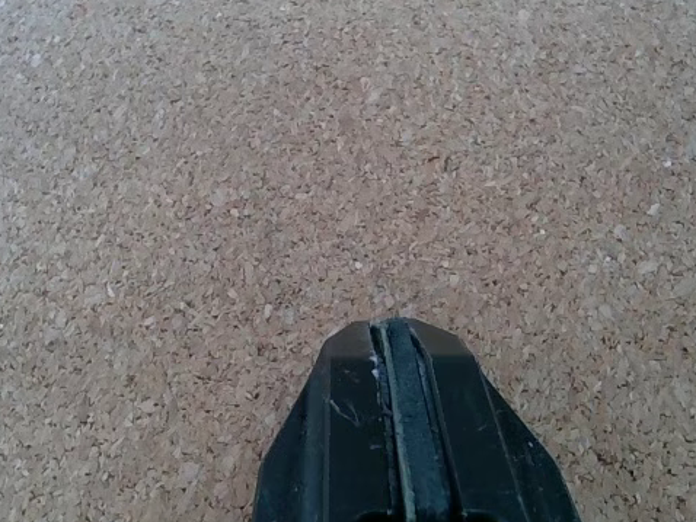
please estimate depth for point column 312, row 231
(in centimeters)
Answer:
12.2 cm
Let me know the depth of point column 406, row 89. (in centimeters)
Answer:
13.9 cm
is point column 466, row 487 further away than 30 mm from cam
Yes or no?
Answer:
yes
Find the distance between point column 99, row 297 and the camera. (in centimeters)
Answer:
11.9 cm
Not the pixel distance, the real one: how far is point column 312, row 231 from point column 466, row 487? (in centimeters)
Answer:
7.3 cm
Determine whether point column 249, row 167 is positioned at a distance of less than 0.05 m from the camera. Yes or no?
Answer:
no
